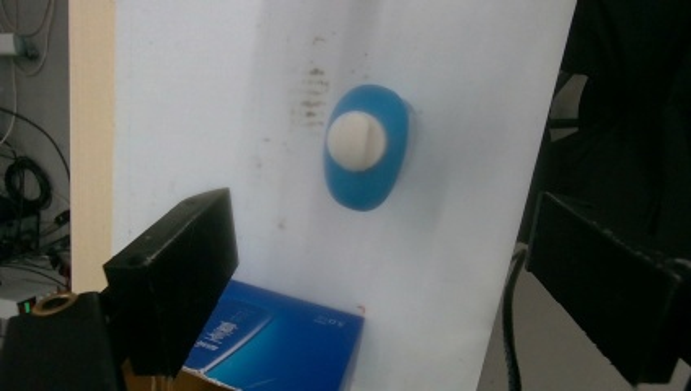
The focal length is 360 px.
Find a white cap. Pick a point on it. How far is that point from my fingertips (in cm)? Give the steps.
Where the fingertips would meet: pixel (376, 219), depth ≈ 11.4 cm
White cap: pixel (356, 140), depth ≈ 19.3 cm
Forward = object depth - fingertip depth = 19.3 - 11.4 = 7.9 cm
Right of the fingertips ≈ -0.4 cm
Down from the fingertips ≈ -3.7 cm
Distance = √(forward² + right² + down²) = √(7.9² + (-0.4)² + (-3.7)²) = 8.7 cm
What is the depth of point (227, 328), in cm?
35.2
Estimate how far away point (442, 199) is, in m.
0.377
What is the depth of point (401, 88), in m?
0.369
